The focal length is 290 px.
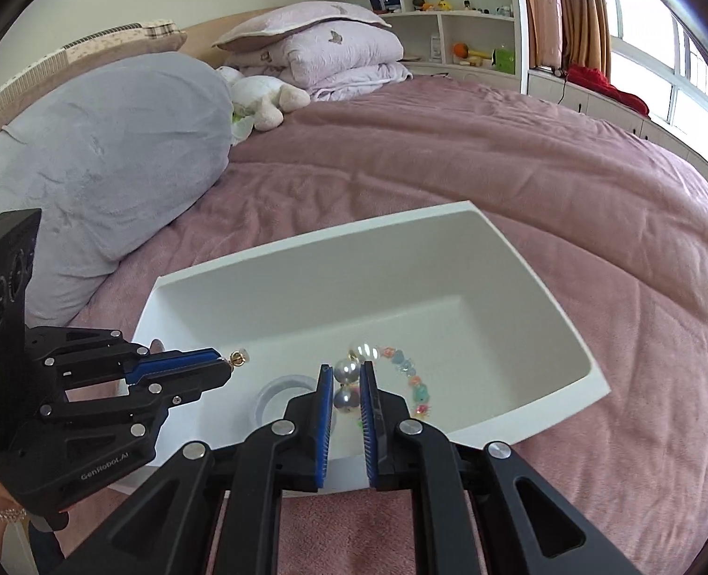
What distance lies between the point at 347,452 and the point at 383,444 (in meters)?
0.142

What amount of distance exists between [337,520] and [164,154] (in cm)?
52.9

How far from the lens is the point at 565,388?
0.100m

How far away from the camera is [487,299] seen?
216 mm

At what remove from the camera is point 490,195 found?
344 millimetres

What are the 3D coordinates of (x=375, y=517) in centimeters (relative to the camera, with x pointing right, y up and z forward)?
(1.6, -15.2, 14.6)

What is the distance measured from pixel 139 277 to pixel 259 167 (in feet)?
1.061

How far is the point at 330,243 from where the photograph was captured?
214 mm

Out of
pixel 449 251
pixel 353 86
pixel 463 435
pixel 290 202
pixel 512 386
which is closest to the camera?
pixel 463 435

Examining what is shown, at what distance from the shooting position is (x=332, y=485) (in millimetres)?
92

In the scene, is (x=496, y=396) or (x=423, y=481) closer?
(x=423, y=481)

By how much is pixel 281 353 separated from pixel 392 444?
0.202 metres

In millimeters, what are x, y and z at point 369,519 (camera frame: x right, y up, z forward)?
(11, -153, 145)

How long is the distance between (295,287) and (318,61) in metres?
0.840

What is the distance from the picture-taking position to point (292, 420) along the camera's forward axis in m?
0.079

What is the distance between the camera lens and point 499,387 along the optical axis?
199mm

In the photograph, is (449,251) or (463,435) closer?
(463,435)

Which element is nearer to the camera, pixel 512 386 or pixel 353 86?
pixel 512 386

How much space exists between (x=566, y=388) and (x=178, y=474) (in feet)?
0.495

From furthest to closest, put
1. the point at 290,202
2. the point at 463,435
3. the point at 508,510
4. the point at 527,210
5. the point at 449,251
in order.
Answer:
the point at 290,202, the point at 527,210, the point at 449,251, the point at 463,435, the point at 508,510

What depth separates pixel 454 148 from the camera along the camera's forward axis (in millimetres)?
428

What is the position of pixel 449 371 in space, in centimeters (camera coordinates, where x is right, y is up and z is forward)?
(7.9, -6.8, 22.1)

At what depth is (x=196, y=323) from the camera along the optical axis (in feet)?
0.793
